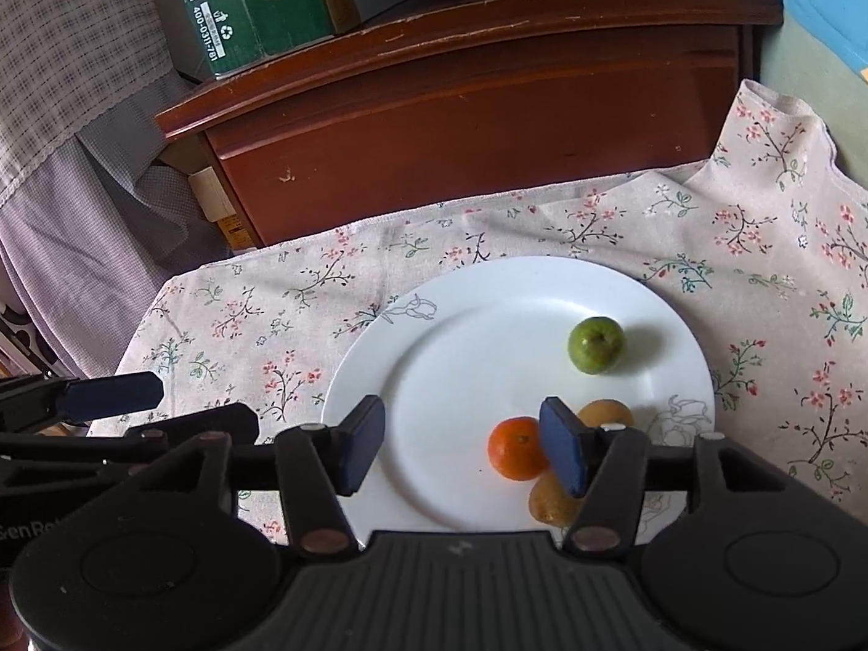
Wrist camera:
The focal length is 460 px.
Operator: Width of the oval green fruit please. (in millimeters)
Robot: 31
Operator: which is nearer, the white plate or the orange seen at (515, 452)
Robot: orange
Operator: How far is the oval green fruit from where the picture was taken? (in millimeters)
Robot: 225
